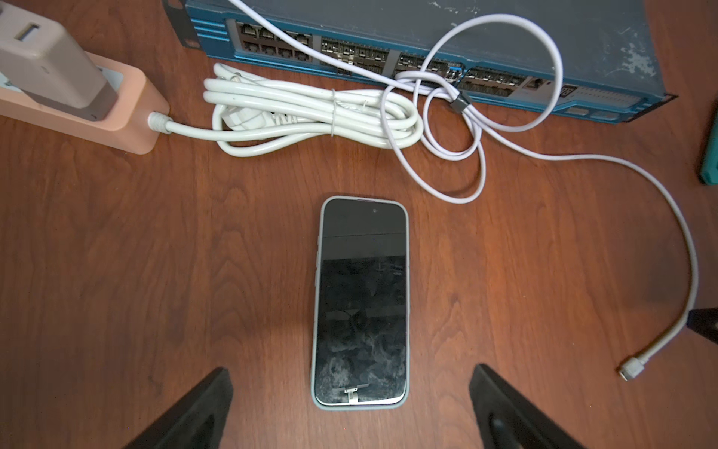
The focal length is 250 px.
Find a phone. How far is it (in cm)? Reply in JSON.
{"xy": [361, 302], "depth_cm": 19.5}
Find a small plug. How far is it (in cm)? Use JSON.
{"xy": [631, 368], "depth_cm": 23.1}
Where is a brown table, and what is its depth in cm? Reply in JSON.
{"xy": [117, 272], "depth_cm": 18.1}
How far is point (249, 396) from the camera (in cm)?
18.0
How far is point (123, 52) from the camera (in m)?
0.212
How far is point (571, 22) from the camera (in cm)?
24.7
